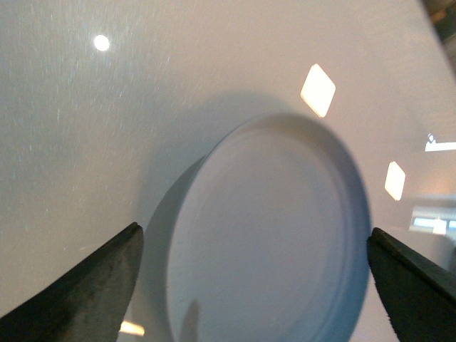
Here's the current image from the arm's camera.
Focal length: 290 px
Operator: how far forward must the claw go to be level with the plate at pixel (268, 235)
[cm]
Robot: Roughly 8 cm
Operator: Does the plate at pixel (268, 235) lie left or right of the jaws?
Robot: Right
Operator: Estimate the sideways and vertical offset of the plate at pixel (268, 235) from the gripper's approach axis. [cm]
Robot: Right by 2 cm and down by 7 cm
